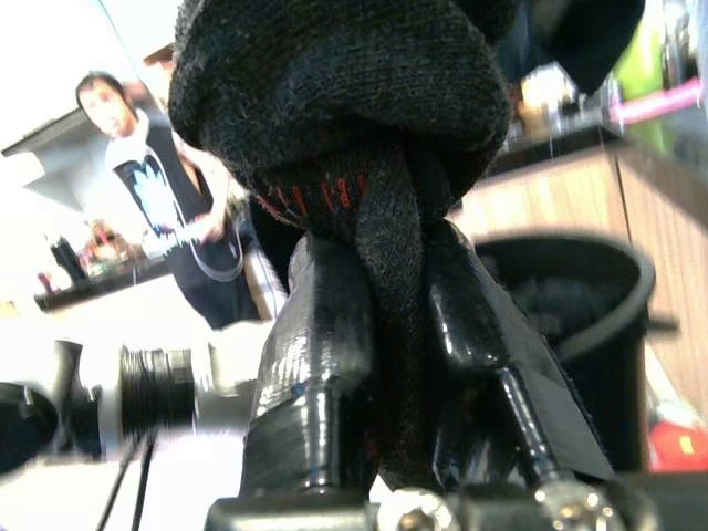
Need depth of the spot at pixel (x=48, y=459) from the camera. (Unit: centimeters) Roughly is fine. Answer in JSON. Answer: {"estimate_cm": 24}
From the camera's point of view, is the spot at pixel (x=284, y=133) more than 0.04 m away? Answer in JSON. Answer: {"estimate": true}
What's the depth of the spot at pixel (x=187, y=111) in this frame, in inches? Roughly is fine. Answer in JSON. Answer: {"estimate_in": 3}
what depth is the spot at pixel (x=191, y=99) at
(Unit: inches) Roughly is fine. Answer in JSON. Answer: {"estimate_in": 3}
